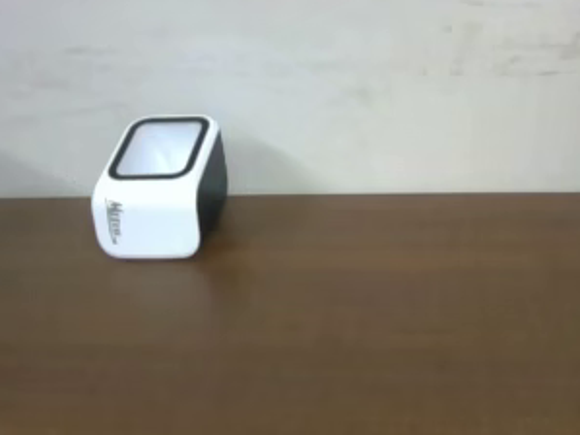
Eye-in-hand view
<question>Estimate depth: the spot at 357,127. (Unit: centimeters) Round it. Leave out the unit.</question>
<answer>62</answer>
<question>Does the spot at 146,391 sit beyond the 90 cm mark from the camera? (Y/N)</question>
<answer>N.</answer>
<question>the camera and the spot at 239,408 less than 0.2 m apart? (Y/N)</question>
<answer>N.</answer>
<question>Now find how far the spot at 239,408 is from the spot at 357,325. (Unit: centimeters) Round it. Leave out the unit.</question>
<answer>10</answer>
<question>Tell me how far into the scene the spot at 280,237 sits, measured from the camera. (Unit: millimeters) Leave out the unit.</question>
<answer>569</answer>
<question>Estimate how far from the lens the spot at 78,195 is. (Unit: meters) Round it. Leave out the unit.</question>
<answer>0.72</answer>
